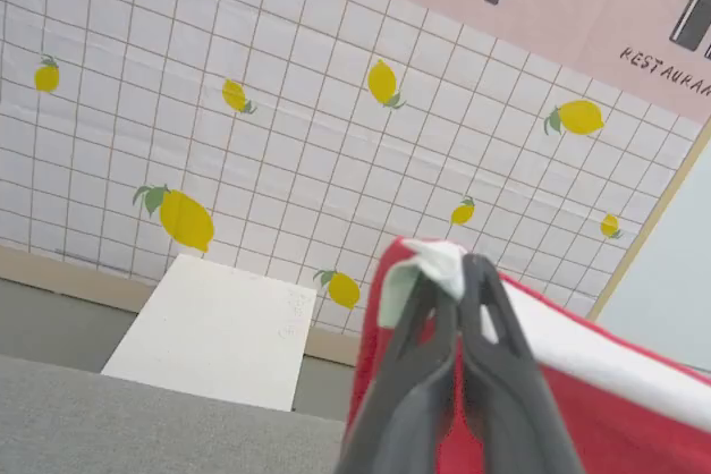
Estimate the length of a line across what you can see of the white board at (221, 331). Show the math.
True size ≈ 21.5 cm
Edges: (139, 313), (303, 349)
Size in the image = √((303 - 139)² + (349 - 313)²) = 168 px
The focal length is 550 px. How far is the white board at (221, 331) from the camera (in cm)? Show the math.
Distance from the camera = focal length × true size / size in the image = 550 × 21.5 / 168 = 70.4 cm
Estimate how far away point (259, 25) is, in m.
0.69
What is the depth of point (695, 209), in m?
1.08
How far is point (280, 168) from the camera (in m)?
0.78
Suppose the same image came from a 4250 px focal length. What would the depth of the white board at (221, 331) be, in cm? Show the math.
Distance from the camera = focal length × true size / size in the image = 4250 × 21.5 / 168 = 543.9 cm
